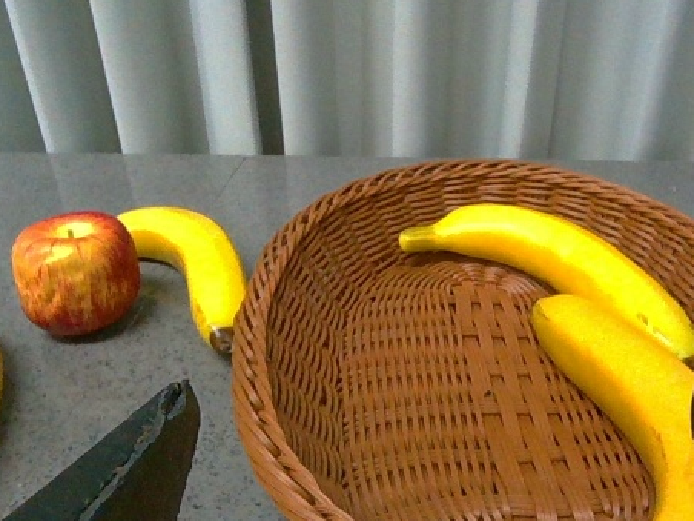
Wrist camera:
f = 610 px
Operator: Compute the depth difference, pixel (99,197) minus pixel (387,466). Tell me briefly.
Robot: The depth of pixel (99,197) exceeds that of pixel (387,466) by 291 millimeters.
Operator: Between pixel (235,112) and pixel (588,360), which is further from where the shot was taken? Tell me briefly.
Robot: Comparing pixel (588,360) with pixel (235,112), the object at greater depth is pixel (235,112).
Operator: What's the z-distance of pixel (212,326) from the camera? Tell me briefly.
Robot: Pixel (212,326) lies at roughly 339 millimeters from the camera.
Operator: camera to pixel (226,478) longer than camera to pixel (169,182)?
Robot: No.
